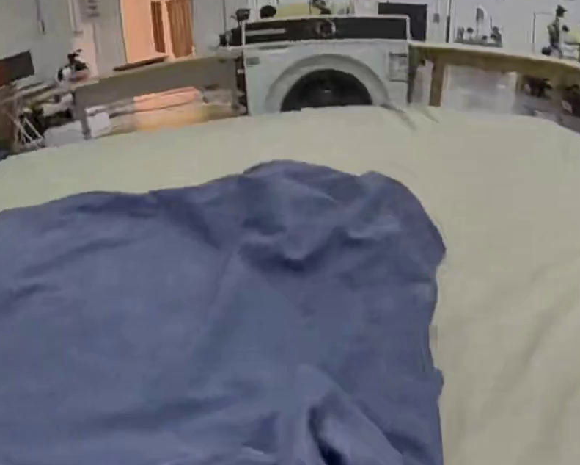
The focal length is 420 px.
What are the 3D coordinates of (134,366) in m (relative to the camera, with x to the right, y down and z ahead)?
(-0.113, 0.090, 0.275)

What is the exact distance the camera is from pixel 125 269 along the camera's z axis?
397 millimetres

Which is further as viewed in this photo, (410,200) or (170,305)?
(410,200)

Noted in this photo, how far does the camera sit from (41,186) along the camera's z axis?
0.78 meters

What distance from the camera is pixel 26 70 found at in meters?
4.81

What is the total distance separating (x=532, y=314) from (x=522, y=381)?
8.0 cm

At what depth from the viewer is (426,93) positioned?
1.55 m

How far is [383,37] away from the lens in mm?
1399

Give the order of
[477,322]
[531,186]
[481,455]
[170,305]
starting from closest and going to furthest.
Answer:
[481,455] → [477,322] → [170,305] → [531,186]

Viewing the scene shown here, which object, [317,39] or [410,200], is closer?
[410,200]

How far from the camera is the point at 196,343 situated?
289 millimetres

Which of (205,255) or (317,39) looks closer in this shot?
(205,255)

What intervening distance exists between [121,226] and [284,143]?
389mm

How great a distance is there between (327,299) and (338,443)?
0.535ft

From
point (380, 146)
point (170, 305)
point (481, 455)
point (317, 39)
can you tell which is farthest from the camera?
point (317, 39)

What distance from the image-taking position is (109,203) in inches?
20.77

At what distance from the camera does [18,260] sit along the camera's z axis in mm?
446

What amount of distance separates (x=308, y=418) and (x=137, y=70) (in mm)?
1695

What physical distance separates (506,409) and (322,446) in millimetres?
133

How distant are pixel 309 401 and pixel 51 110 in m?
4.33

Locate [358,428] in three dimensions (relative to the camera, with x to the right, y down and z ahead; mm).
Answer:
(31, 91, 177)

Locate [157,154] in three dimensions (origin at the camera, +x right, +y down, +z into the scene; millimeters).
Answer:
(-270, -164, 830)

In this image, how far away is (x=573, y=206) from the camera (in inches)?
18.88
